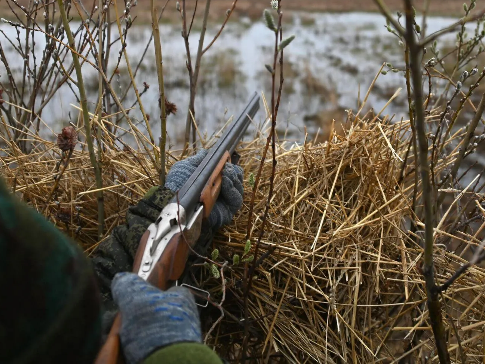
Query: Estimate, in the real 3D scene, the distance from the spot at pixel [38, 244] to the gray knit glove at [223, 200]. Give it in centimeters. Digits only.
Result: 42.9
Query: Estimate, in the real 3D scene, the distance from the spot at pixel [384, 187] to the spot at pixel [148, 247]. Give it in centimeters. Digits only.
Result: 48.0
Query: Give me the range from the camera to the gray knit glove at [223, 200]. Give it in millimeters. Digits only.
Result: 975
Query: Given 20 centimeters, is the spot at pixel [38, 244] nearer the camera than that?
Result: no
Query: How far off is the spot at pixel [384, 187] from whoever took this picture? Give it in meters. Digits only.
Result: 1.073
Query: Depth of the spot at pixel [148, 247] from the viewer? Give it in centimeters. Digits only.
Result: 76.4
